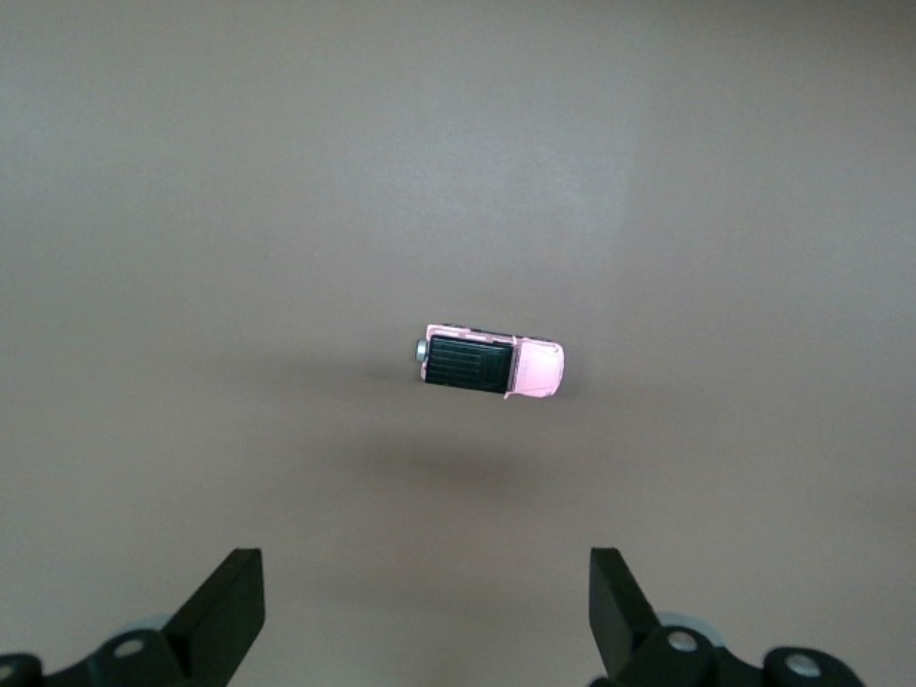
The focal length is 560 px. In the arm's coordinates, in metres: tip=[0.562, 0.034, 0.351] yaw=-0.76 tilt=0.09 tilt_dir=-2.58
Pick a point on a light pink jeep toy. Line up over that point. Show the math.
Light pink jeep toy: pixel (460, 357)
Going straight down, the gripper lands at: (458, 359)
Gap right in the image ~ 0.001 m
Gap up in the image ~ 0.001 m
Image right, in the arm's axes = (cos(yaw), sin(yaw)) = (cos(-0.76), sin(-0.76)) = (0.725, -0.689)
Image up, in the arm's axes = (-sin(yaw), cos(yaw)) = (0.689, 0.725)
Move = gap right * image right + gap up * image up = 0.001 * (0.725, -0.689) + 0.001 * (0.689, 0.725) = (0.001, 0.000) m
New position = tip + move = (0.562, 0.034) + (0.001, 0.000) = (0.563, 0.034) m
Distance to move = sqrt(0.001**2 + 0.000**2) = 0.001 m
Lined up before moving (within 0.02 m)? 0.001 < 0.02, so yes
